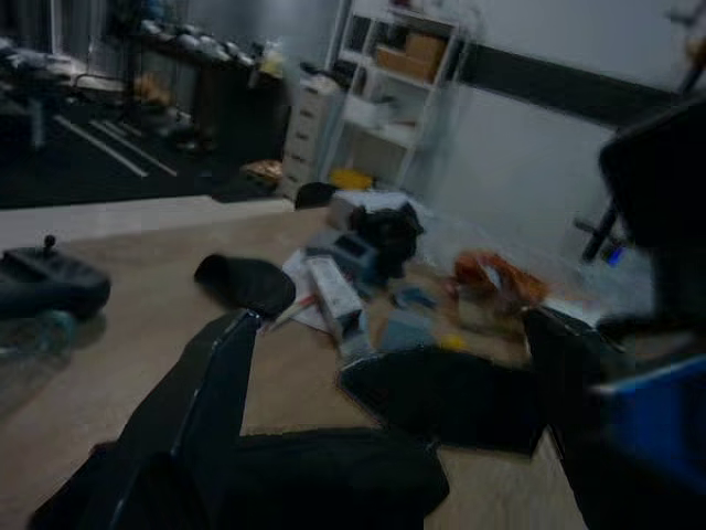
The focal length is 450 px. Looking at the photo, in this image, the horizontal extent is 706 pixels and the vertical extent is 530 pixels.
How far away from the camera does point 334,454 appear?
0.231 metres

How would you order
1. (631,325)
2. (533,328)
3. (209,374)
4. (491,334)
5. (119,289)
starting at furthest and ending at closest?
(491,334) → (119,289) → (631,325) → (533,328) → (209,374)

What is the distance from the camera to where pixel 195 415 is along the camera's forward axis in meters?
0.069

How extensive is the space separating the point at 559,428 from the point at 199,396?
66 mm

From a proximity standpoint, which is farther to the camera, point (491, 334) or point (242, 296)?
point (491, 334)

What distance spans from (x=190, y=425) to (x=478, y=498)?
319mm

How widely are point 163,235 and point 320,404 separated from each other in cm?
31.9

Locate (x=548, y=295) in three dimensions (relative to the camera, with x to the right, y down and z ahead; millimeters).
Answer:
(241, 41, 579)

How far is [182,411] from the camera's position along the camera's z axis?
0.068 metres

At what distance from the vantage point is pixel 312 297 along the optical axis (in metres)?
0.518

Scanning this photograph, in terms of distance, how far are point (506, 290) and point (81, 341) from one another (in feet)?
1.579

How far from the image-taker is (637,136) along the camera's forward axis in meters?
0.144

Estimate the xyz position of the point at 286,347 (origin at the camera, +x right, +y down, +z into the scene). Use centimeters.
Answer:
(-6.9, 7.9, 43.0)

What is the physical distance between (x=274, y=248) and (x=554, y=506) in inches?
17.02

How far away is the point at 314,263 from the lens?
1.791ft

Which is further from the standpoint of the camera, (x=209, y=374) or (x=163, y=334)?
(x=163, y=334)

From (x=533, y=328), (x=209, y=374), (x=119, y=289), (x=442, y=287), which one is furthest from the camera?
(x=442, y=287)

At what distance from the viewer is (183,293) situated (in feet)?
1.511

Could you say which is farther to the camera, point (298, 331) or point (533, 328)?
point (298, 331)

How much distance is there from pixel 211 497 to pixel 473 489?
1.022 feet

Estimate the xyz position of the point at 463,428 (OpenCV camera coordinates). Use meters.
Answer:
(0.032, 0.051, 0.139)

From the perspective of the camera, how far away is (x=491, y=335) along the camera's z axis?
56.2 centimetres

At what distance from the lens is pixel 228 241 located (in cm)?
59.8
